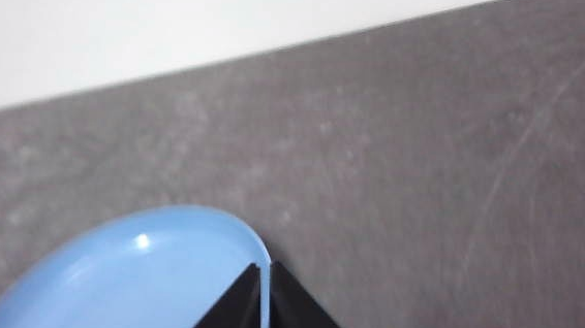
Q1. Is the blue plate located at (119, 318) within a radius of 50 centimetres around the gripper fingertips?
A1. Yes.

